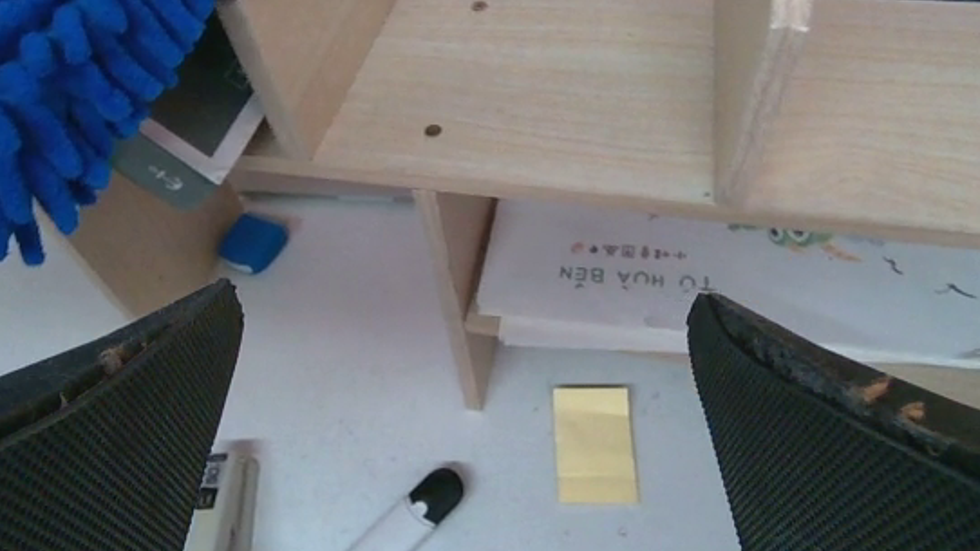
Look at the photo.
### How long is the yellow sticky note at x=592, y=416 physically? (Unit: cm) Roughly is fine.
Around 8 cm, longest side.

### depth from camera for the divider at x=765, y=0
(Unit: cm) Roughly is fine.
I'd estimate 23 cm.

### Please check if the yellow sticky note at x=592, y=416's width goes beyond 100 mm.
no

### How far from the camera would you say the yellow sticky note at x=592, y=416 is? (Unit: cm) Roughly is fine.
Approximately 49 cm.

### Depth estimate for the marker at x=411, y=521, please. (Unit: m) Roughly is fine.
It's roughly 0.45 m from the lens.

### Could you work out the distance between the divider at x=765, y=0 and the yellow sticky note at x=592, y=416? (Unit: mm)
approx 330 mm

